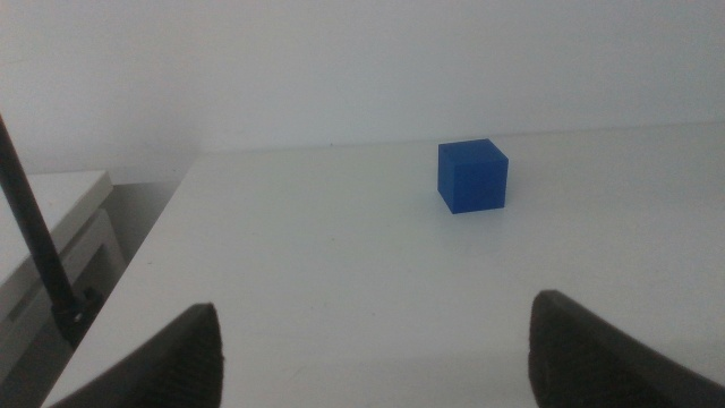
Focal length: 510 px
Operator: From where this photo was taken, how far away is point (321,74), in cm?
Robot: 58.0
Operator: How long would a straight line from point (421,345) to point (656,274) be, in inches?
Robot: 7.4
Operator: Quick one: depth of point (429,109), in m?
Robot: 0.602
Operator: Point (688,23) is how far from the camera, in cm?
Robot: 56.4
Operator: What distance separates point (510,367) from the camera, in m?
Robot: 0.314
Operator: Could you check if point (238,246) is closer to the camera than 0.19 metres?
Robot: No
